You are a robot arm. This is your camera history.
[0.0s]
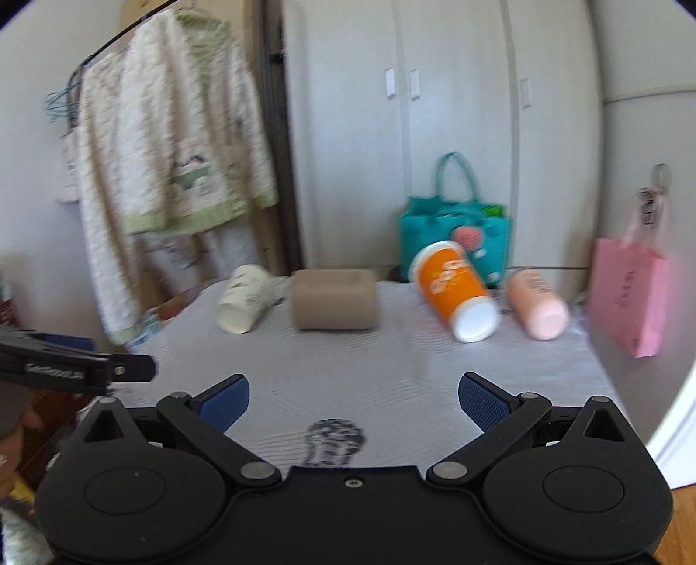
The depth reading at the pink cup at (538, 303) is 35.3 centimetres.
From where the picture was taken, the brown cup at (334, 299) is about 38.2 centimetres away.
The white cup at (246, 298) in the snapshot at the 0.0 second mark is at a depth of 41.7 centimetres.
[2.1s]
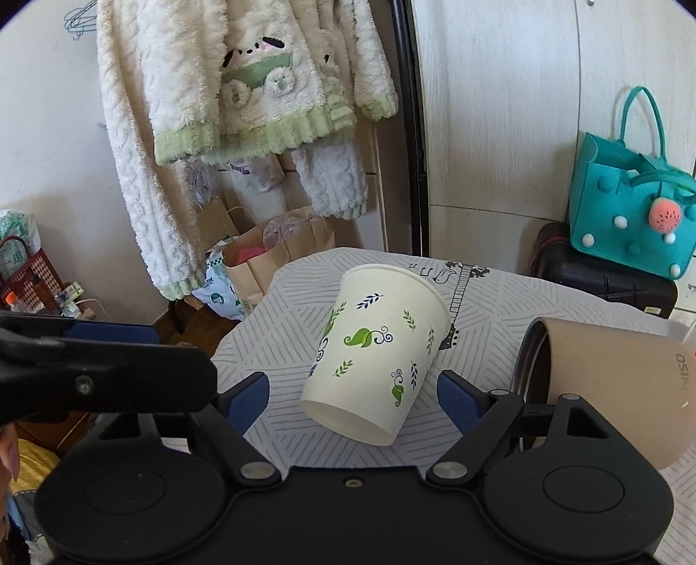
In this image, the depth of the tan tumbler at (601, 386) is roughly 9.5 centimetres.
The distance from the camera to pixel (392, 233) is 108.4 centimetres.
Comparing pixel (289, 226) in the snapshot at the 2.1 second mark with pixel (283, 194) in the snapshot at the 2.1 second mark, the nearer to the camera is pixel (289, 226) in the snapshot at the 2.1 second mark.
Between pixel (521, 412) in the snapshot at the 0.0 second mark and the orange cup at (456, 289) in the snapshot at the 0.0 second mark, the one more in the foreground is pixel (521, 412) in the snapshot at the 0.0 second mark.
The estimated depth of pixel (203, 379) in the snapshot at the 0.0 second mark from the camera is 33.6 centimetres.
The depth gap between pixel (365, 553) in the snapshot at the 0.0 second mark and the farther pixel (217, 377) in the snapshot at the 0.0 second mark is 30.3 centimetres.
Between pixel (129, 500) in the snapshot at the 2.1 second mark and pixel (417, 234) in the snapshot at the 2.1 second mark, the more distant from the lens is pixel (417, 234) in the snapshot at the 2.1 second mark.
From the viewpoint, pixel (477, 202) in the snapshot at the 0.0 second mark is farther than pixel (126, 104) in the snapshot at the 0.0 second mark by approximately 38.8 centimetres.
